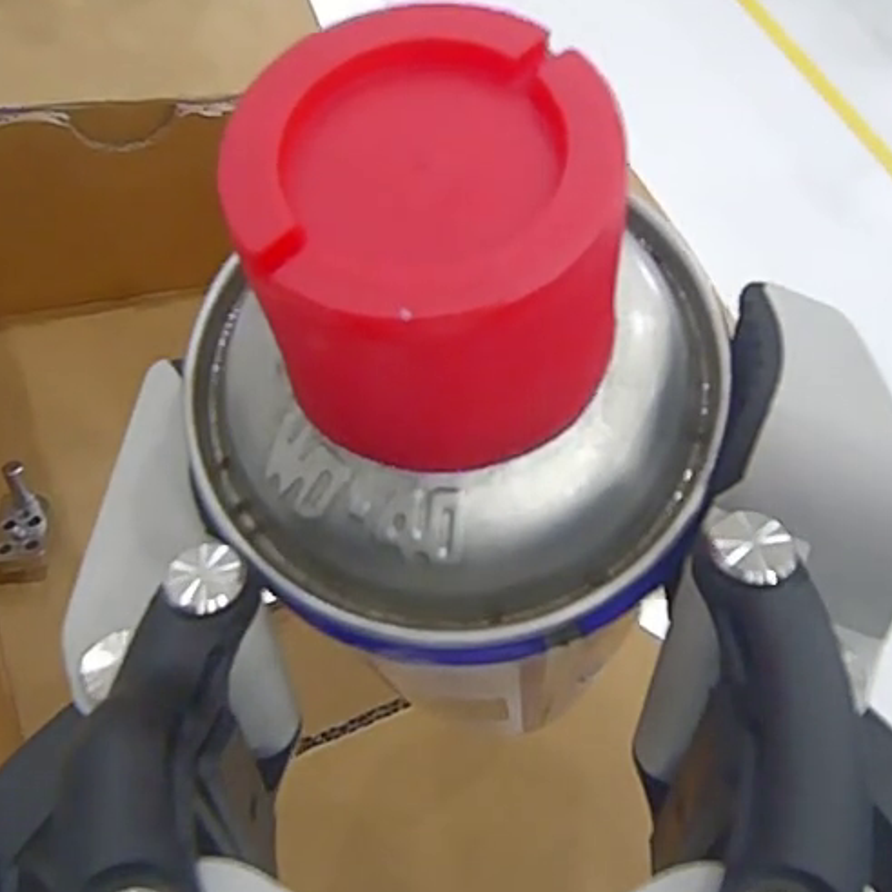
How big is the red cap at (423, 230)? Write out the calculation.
Real size ≈ 4.5 cm
Edge pixels: (423, 6), (423, 469)
Size in pixels = 469 - 6 = 463 px
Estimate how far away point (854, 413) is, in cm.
9.7
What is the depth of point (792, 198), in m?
2.008
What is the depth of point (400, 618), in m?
0.094
